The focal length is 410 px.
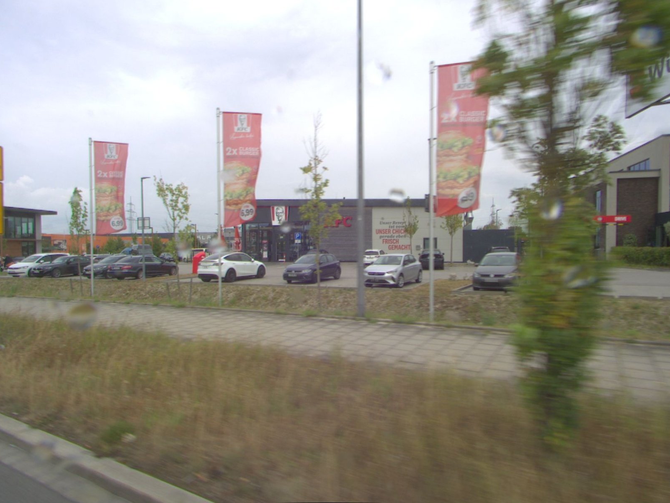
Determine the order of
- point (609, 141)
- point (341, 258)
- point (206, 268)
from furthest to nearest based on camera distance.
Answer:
point (341, 258), point (206, 268), point (609, 141)

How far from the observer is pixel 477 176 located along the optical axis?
36.8 feet

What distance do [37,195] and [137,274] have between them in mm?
19003

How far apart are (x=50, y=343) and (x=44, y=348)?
0.17 meters

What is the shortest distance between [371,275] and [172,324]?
35.7 ft

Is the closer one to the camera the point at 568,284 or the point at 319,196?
the point at 568,284

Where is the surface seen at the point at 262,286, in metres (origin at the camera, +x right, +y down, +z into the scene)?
(-3.60, 1.66, 20.20)

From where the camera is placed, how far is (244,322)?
855cm

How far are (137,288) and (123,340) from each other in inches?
706

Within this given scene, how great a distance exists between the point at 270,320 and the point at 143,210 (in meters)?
18.7

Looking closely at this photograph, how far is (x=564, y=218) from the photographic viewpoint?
9.27 feet

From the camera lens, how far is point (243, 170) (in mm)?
14660

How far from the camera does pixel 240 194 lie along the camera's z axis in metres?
14.8

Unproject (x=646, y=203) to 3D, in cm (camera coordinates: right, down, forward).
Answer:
(2465, -366, 3307)

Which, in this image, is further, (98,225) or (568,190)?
(98,225)

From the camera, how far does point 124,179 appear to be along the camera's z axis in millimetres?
18725

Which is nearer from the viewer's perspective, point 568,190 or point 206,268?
point 568,190

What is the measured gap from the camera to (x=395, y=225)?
4049 centimetres

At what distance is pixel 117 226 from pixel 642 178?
37461mm

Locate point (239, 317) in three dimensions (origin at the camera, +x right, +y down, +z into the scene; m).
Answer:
(-2.13, 1.41, 9.09)

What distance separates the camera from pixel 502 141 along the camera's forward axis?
3.40 m

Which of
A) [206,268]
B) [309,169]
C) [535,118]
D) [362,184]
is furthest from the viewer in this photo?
[206,268]

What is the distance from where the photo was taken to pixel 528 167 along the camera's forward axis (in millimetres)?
2978
